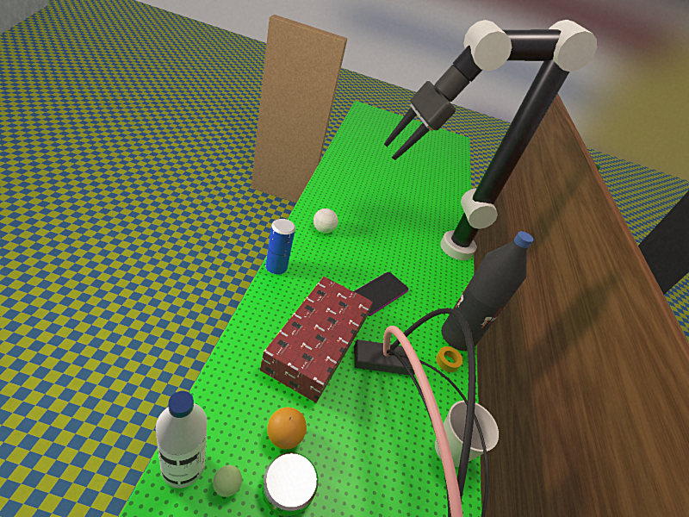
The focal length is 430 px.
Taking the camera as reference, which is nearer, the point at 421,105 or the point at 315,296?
the point at 315,296

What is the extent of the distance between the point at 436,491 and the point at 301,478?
0.790 ft

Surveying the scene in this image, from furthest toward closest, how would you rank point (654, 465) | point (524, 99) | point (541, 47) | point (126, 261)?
1. point (126, 261)
2. point (524, 99)
3. point (541, 47)
4. point (654, 465)

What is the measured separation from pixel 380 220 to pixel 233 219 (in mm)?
1478

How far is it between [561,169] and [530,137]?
369 mm

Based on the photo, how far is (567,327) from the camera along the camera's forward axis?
976 millimetres

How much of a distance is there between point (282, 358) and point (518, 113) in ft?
2.482

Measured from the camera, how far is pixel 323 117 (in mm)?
2397

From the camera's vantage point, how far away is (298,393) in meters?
0.803

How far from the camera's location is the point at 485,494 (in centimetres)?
55.6

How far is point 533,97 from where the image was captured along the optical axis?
93.9 centimetres

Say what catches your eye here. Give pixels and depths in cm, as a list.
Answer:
- bottle (488, 291): 85.5 cm
- can (289, 484): 65.0 cm

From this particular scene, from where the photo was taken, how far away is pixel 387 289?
41.47 inches

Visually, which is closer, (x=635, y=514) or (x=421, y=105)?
(x=635, y=514)

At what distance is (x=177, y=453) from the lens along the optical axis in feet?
1.847

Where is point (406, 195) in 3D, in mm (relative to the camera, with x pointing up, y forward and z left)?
(211, 1422, -209)

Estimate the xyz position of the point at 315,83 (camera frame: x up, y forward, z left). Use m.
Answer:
(0.941, 2.286, 0.155)

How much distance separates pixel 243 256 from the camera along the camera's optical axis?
2330mm
